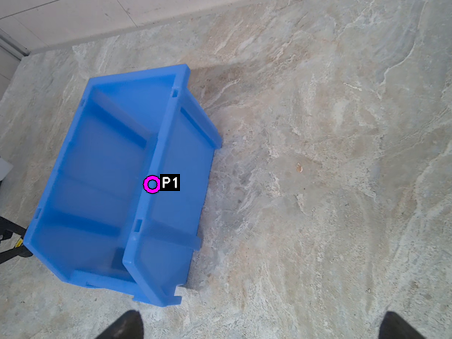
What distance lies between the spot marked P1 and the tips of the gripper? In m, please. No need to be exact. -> Around 0.18m.
